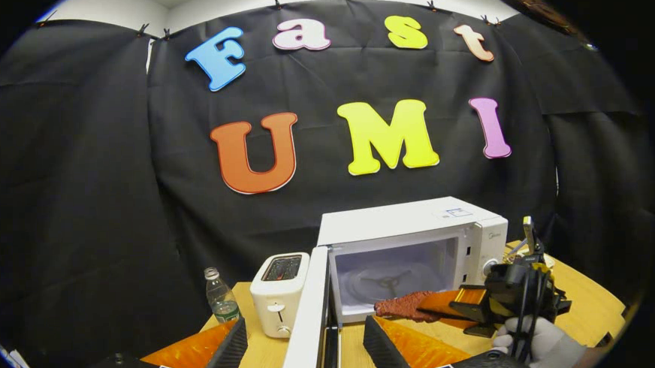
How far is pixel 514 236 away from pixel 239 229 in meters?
1.125

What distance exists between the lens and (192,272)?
2.381 feet

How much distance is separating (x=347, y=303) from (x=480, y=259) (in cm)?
31.6

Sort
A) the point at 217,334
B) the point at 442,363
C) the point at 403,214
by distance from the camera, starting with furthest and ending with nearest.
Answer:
the point at 403,214 → the point at 217,334 → the point at 442,363

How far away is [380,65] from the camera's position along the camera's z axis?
2.623 feet

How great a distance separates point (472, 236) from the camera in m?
0.411

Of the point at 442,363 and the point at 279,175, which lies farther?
the point at 279,175

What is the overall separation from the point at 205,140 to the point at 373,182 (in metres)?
0.606

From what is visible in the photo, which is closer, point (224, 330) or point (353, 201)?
point (224, 330)

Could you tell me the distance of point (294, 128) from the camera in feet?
2.576

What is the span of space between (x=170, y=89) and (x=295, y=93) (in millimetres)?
490

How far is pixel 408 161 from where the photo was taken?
0.809m

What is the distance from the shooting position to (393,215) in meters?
0.551

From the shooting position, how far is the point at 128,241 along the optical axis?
0.546m

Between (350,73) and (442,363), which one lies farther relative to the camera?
(350,73)

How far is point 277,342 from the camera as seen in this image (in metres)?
0.401

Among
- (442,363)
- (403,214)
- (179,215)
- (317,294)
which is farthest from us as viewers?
(179,215)

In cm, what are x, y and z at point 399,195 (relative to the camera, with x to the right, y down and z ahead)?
(25.3, 4.1, 81.0)

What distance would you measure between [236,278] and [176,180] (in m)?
0.459

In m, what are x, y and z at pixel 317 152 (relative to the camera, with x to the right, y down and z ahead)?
(-0.033, -0.118, 0.792)

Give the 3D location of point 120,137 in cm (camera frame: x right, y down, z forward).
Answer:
(-67.7, -21.2, 56.8)

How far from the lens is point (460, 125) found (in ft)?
2.627

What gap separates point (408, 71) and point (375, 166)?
459 millimetres
